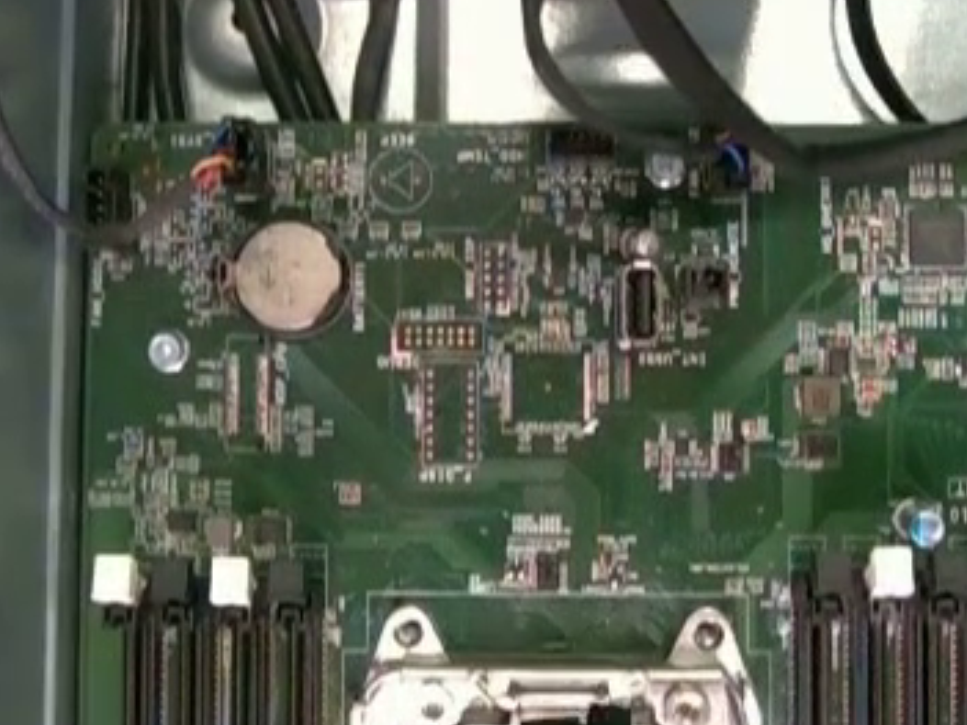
Operator: camera to the round coin battery at pixel (x=287, y=277) distance pls
Answer in inches. Roughly is fine. Digits only.
Robot: 8
